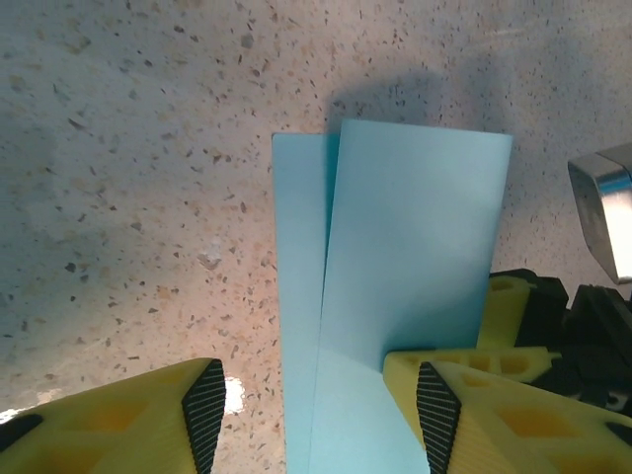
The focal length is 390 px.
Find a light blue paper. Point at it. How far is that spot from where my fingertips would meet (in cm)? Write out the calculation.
Where the fingertips would meet: pixel (321, 377), depth ~ 9.3 cm
Light blue paper: pixel (418, 199), depth ~ 14.7 cm
Forward = object depth - fingertip depth = 14.7 - 9.3 = 5.4 cm
Right of the fingertips ~ 3.8 cm
Down from the fingertips ~ -4.8 cm
Straight-line distance = sqrt(forward**2 + right**2 + down**2) = sqrt(5.4**2 + 3.8**2 + (-4.8)**2) = 8.2 cm
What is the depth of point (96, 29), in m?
0.098
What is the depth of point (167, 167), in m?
0.115
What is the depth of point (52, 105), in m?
0.095
